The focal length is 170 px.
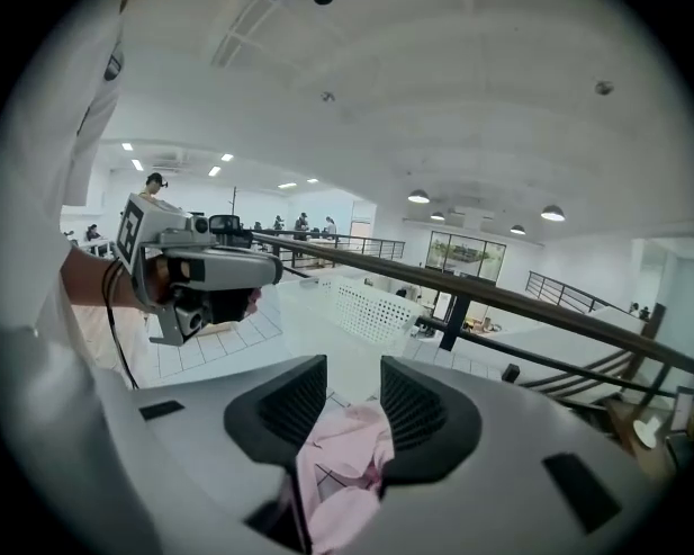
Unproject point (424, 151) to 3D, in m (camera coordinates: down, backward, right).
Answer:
(-3.184, -3.421, 1.937)

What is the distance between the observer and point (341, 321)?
24.97 inches

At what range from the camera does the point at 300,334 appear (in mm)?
414

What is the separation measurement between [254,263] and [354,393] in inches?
13.75

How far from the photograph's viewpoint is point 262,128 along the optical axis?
1997 millimetres

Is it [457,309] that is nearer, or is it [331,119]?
[457,309]

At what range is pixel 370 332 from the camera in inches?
21.73

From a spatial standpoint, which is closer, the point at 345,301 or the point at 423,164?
the point at 345,301

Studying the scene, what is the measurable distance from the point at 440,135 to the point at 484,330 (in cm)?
736.6

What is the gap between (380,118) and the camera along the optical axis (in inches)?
104.85

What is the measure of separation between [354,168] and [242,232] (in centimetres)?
354.3

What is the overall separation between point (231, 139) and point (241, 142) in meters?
0.168

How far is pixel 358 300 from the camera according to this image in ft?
1.900

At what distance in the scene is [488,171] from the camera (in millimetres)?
3121

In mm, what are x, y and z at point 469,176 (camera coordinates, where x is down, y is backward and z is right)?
(-2888, -3706, 3475)

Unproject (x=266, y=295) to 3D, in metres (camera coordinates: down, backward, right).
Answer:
(0.095, -0.841, -0.425)

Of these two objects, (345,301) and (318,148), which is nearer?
(345,301)

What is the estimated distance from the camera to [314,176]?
312.9 cm

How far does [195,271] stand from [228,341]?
49.4 centimetres

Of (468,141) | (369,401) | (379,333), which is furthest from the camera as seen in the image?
(468,141)

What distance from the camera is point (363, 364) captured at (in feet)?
0.972

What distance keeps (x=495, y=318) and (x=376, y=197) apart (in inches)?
275.25

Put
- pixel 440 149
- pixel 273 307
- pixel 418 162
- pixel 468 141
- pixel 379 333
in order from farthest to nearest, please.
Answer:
pixel 418 162
pixel 440 149
pixel 468 141
pixel 273 307
pixel 379 333
